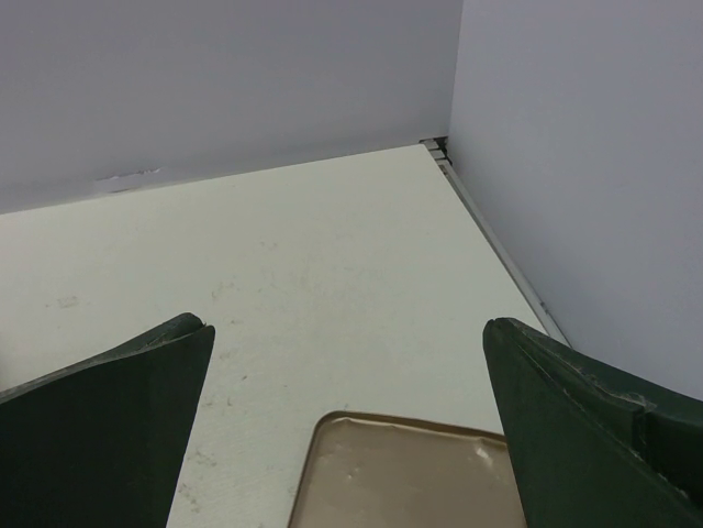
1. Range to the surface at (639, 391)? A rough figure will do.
Roughly 9 cm.
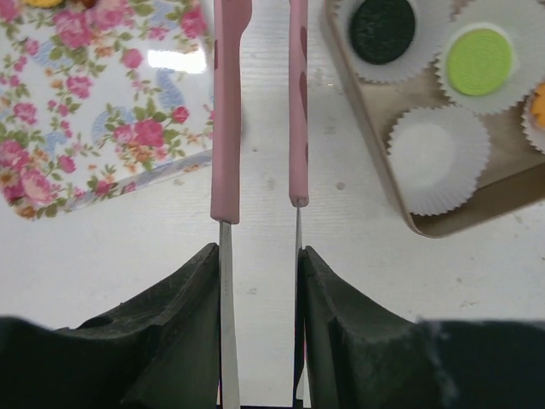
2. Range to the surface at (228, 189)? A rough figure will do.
Roughly 15 cm.
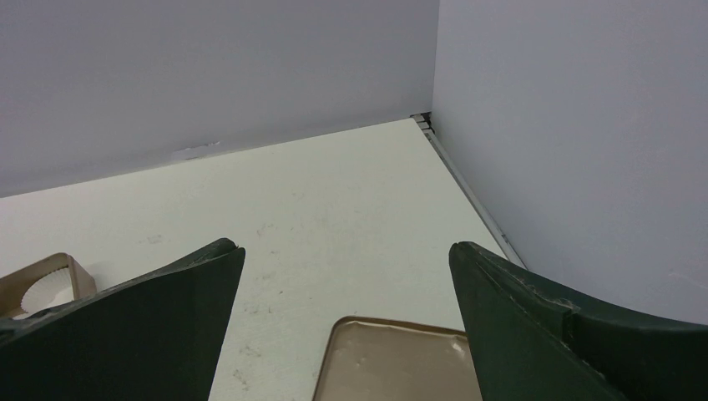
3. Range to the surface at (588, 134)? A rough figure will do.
Roughly 39 cm.
